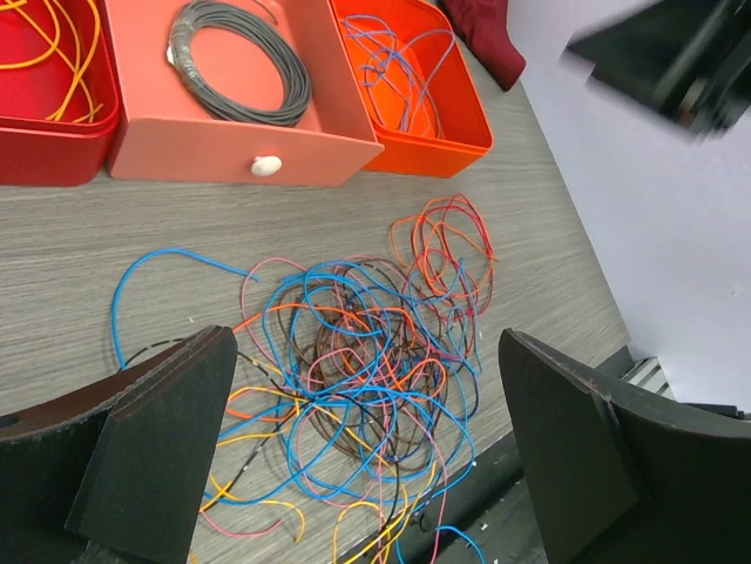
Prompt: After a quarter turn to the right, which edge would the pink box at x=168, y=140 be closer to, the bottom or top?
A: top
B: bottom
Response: A

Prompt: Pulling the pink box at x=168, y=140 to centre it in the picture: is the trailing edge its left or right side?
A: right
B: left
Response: B

